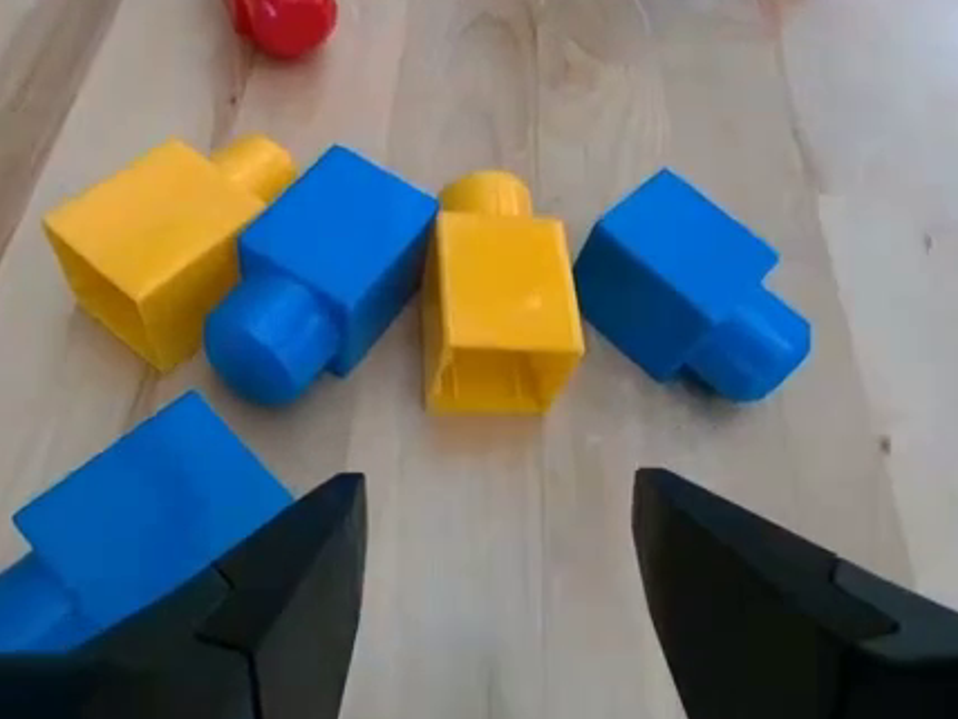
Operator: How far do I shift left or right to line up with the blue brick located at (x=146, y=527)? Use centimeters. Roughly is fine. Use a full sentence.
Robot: The lateral shift required before the jaws line up with the blue brick located at (x=146, y=527) is 6 centimeters to the left.
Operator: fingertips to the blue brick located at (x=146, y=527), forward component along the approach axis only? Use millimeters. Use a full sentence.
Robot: The remaining forward travel before the fingers are even with the blue brick located at (x=146, y=527) is 12 millimeters.
